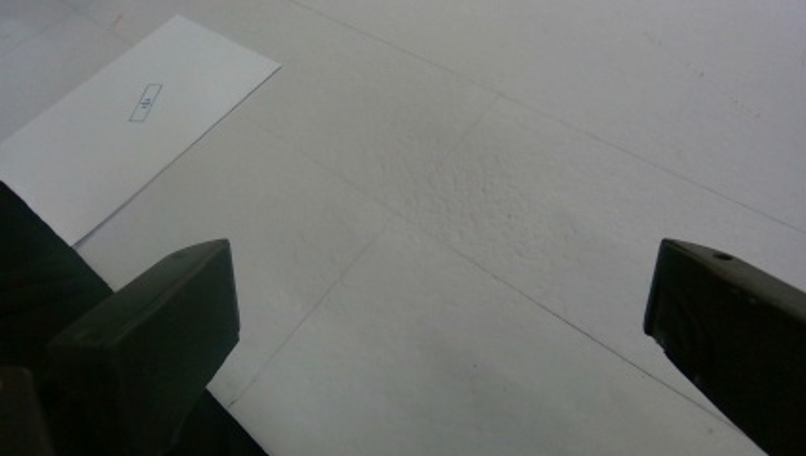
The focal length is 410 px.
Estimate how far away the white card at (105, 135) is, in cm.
23.7
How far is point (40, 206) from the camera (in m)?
0.216
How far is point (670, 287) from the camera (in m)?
0.085
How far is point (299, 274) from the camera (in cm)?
18.6
